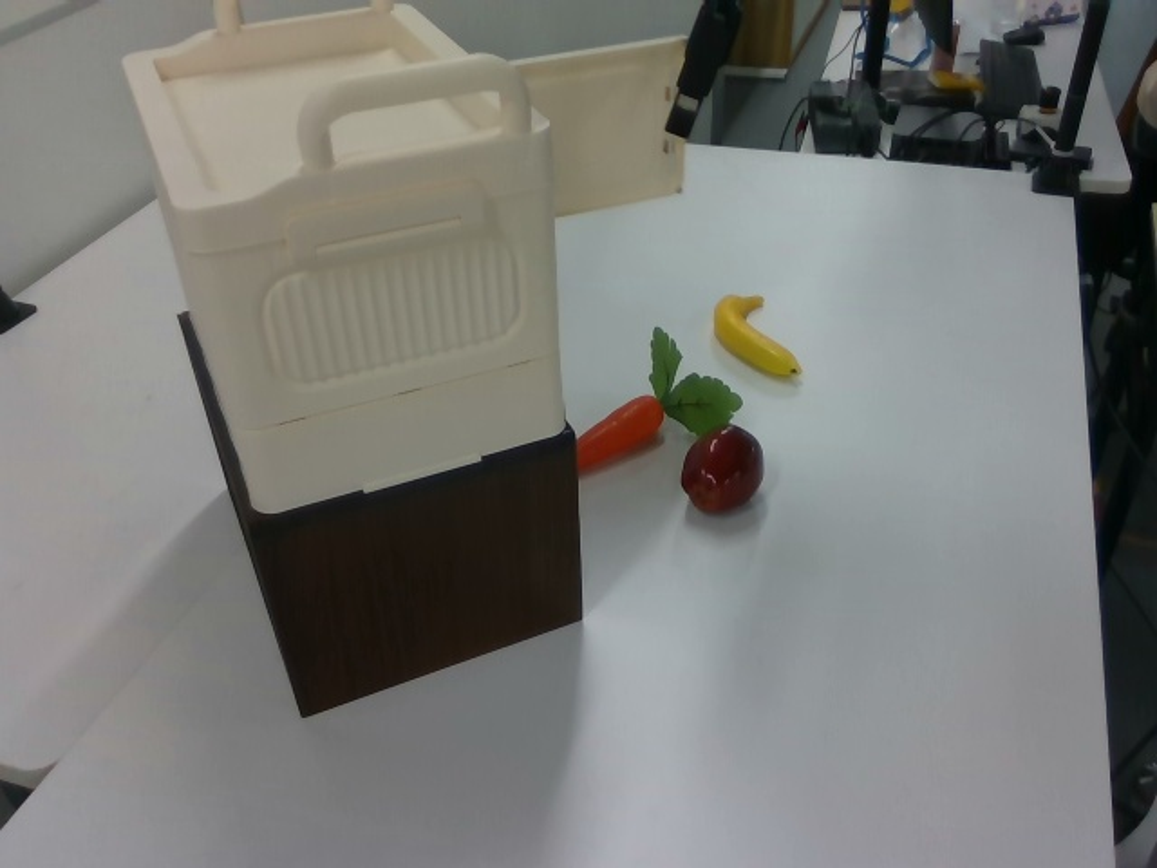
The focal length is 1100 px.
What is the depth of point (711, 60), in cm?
86.2
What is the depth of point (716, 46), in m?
0.856
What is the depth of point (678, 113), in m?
0.907
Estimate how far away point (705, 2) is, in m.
0.915
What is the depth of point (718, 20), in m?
0.850
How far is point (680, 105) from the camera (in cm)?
90.3
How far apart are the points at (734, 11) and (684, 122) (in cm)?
9.3
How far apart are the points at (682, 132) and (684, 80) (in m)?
0.058
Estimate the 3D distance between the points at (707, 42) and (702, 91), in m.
0.037
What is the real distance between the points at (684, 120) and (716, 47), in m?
0.071
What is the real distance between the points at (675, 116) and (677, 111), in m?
0.005
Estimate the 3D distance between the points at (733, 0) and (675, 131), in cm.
11.2
